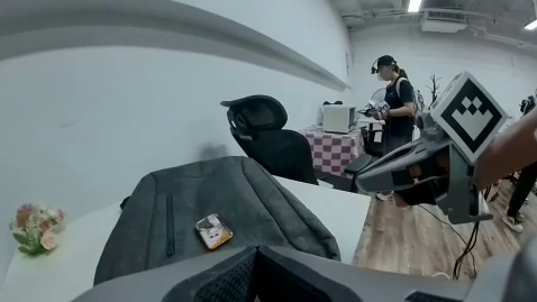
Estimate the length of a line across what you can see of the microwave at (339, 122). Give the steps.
Real size ≈ 26.7 cm
Endpoints: (339, 104), (339, 133)
Apparent size = 133 − 104 = 29 px
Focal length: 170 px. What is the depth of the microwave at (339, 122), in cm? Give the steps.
Distance = focal length × real size / apparent size = 170 × 26.7 / 29 = 156.5 cm
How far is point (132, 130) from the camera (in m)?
0.61
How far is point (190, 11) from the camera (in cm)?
57.9
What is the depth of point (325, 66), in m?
1.96
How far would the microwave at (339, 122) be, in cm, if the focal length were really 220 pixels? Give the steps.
Distance = focal length × real size / apparent size = 220 × 26.7 / 29 = 202.6 cm
